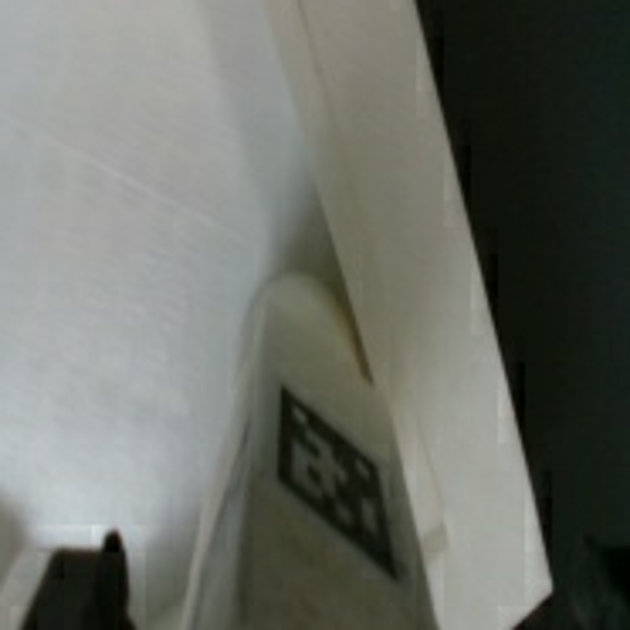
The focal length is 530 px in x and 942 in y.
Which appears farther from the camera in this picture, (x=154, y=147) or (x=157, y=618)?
(x=157, y=618)

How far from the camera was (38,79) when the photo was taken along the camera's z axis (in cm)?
13.0

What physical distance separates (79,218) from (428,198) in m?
0.087

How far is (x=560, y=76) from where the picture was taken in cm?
13.7

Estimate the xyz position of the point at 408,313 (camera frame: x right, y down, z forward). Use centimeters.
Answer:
(2.1, 0.0, 11.8)

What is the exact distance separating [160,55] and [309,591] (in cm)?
9.3

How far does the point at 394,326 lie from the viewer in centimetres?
11.9

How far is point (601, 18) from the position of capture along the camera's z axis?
135 millimetres

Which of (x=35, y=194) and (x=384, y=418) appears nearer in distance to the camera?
(x=384, y=418)

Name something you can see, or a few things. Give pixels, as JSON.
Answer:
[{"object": "leg", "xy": [330, 472]}]

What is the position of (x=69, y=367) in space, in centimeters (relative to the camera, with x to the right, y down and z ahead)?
(-6.5, 0.8, 14.2)

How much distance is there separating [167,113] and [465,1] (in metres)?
0.075

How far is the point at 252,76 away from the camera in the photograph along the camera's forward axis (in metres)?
0.131

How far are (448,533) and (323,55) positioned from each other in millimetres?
69

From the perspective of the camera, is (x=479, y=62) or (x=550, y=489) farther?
(x=550, y=489)

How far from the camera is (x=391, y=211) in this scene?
4.47 inches

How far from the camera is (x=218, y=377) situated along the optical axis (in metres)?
0.144

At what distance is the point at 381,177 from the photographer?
0.112 metres
